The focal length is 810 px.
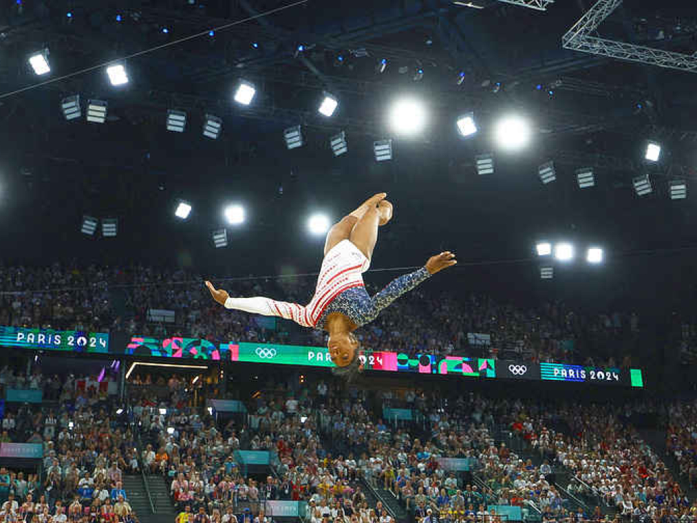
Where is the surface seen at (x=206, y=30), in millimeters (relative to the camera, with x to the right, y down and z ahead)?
(-3108, -5037, 17611)

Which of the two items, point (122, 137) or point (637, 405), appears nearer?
point (122, 137)

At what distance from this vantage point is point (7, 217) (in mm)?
27849

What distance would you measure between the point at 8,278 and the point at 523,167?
1669cm

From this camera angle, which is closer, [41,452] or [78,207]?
[41,452]

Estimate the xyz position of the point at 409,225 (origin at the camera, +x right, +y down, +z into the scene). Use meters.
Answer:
(2.37, -1.40, 31.30)

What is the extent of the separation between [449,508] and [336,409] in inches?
248

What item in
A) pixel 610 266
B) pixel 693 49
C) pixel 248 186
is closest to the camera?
pixel 693 49

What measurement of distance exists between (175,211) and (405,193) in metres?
8.59

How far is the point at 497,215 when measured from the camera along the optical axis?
102ft

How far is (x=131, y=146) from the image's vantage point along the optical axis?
23753 millimetres

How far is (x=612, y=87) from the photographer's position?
65.9 feet

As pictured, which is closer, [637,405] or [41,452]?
[41,452]

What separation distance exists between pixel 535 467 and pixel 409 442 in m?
3.95

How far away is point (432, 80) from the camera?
1981 cm

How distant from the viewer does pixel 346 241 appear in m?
7.20

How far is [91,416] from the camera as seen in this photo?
2164 centimetres

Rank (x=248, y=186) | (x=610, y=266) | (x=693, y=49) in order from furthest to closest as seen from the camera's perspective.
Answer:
(x=610, y=266) > (x=248, y=186) > (x=693, y=49)

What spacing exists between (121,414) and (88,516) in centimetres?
608

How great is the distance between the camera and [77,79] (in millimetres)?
18393

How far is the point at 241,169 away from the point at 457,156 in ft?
22.4

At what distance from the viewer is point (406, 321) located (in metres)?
30.1

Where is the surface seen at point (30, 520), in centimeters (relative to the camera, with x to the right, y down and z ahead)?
(-664, 541, 1686)
